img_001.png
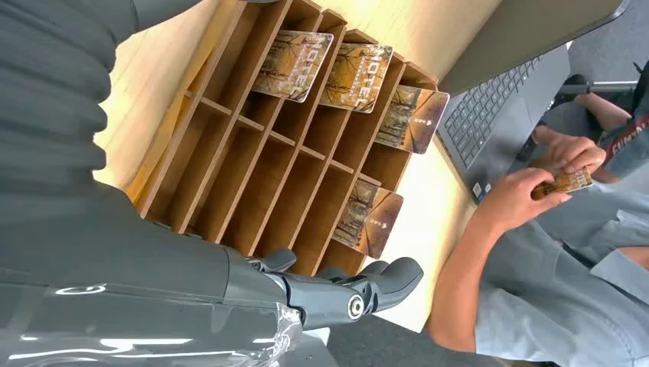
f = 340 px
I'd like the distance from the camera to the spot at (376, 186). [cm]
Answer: 29.0 cm
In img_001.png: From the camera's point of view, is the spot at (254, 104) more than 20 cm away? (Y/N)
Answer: Y
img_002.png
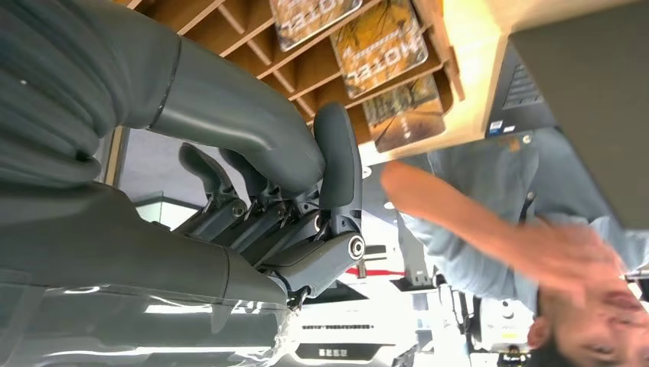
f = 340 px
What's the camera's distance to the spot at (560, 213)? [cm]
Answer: 71.1 cm
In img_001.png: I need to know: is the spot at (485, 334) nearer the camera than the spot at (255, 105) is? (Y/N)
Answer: N
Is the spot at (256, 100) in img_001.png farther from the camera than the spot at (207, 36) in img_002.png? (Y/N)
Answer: Y
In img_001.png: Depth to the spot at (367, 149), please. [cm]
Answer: 28.5 cm
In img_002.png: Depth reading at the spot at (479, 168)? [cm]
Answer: 74.0 cm
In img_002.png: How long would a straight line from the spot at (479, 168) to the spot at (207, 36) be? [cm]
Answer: 65.3 cm
